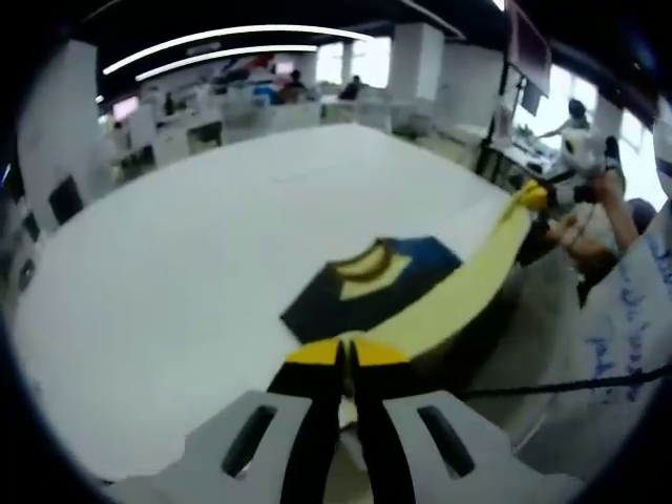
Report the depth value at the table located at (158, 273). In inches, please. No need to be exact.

~13 in

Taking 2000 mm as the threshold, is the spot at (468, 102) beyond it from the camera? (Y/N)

Y

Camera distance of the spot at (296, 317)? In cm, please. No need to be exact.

~31 cm

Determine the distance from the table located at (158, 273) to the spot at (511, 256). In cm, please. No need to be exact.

~59 cm

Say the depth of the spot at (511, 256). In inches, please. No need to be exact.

~8 in

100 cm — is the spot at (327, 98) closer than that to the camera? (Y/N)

N

